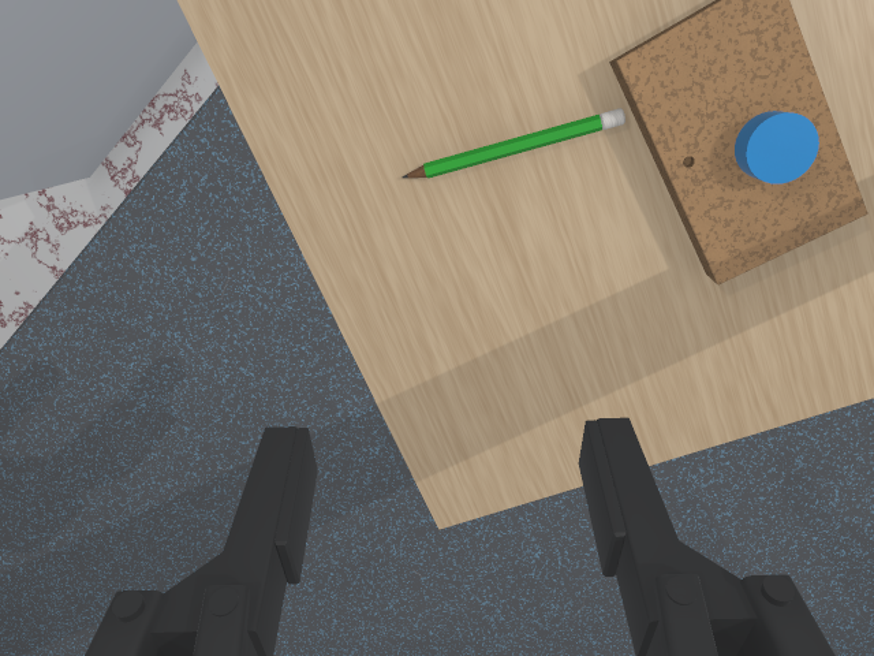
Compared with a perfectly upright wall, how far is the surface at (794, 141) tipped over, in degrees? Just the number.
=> 90
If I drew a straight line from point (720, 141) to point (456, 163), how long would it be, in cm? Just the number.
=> 13
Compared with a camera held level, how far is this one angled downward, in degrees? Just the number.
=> 69
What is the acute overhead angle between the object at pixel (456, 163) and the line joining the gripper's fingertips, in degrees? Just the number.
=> 14
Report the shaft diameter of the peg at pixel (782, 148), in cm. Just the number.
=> 3
